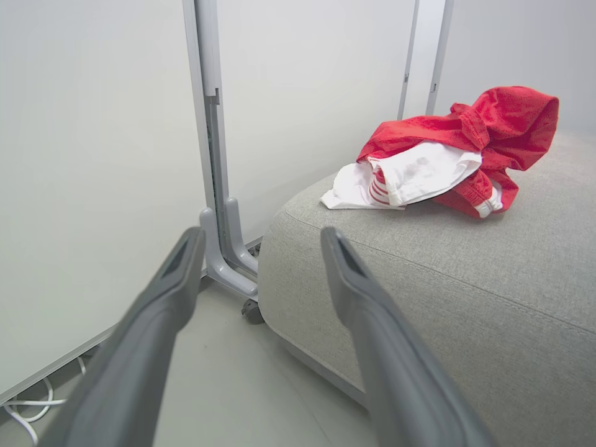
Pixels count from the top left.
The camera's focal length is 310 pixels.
Could you estimate how far the spot at pixel (302, 41) is from the camera? -> Looks like 79 centimetres.
which of the spot at pixel (182, 297) and the spot at pixel (274, 88) does the camera see from farther away -> The spot at pixel (274, 88) is deeper.
camera-to-spot at pixel (159, 50) minus camera-to-spot at pixel (483, 144)? -> It's 13 centimetres deeper.
Would you say the spot at pixel (97, 103) lies more than 20 centimetres from where the camera is? -> yes
Estimate depth: the spot at pixel (577, 353). -> It's about 28 centimetres away.
